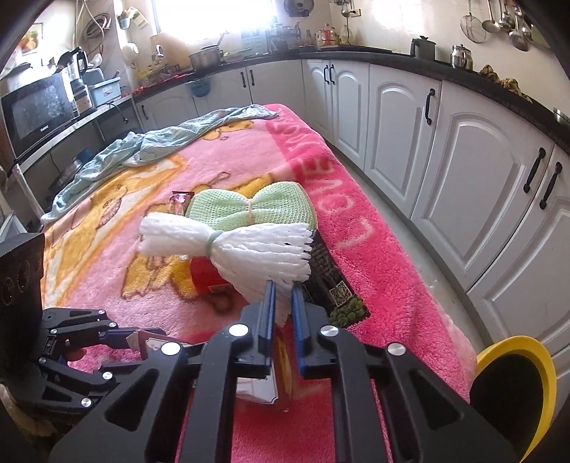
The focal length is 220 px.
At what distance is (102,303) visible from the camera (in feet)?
0.584

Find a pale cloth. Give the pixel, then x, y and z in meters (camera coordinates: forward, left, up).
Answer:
[143,150], at (0.418, 0.337, 0.203)

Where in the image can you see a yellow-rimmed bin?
(513, 385)

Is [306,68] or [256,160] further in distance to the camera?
[306,68]

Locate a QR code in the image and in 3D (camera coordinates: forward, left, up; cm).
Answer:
(341, 293), at (14.6, -4.1, -4.2)

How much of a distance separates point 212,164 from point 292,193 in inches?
8.07

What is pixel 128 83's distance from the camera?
1.109 metres

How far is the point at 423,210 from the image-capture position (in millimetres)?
718

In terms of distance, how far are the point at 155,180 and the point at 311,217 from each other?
0.315 m

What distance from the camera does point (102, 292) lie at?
0.618 ft

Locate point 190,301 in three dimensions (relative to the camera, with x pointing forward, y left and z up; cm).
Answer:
(17.8, 8.3, -6.0)

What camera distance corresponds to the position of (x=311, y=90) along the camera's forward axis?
4.352ft

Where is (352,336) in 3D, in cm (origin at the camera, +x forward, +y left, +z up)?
(7.3, -2.6, -3.8)

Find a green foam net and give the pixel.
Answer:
(249, 207)

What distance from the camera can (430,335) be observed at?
127 mm

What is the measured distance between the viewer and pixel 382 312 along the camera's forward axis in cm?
14.7

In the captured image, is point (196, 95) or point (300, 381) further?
point (196, 95)

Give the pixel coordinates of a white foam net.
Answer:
(228, 246)

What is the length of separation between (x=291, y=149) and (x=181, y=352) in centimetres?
34.1

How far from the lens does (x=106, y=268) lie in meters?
0.214

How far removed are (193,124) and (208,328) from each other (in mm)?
532

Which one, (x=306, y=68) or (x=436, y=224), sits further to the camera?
(x=306, y=68)
